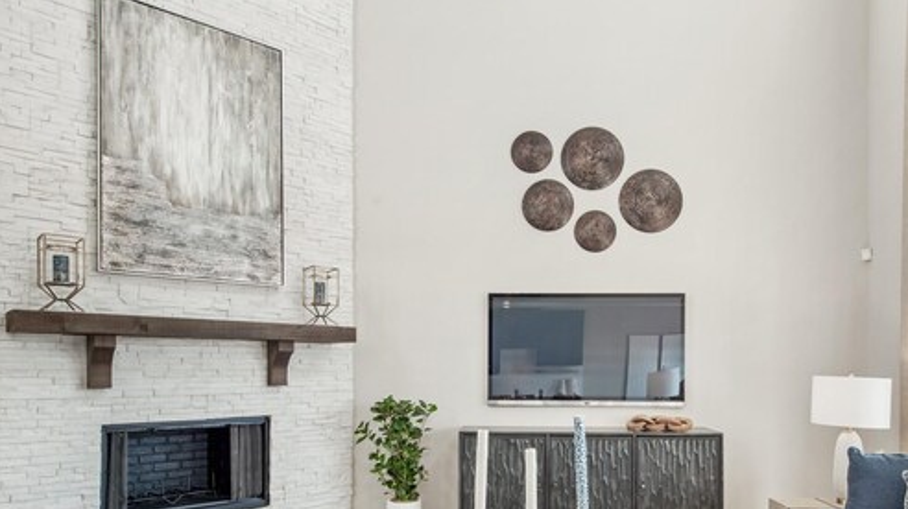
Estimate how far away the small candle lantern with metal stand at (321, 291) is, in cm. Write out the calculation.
Edges: (321, 265), (321, 323)
Actual span ≈ 36.9 cm
Apparent span = 323 - 265 = 58 px
Focal length ≈ 760 px
Depth = focal length * actual span / apparent span = 760 * 36.9 / 58 = 483.5 cm
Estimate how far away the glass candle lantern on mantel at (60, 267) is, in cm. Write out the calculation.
Edges: (50, 233), (50, 309)
Actual span ≈ 37.3 cm
Apparent span = 309 - 233 = 76 px
Depth = focal length * actual span / apparent span = 760 * 37.3 / 76 = 373.0 cm
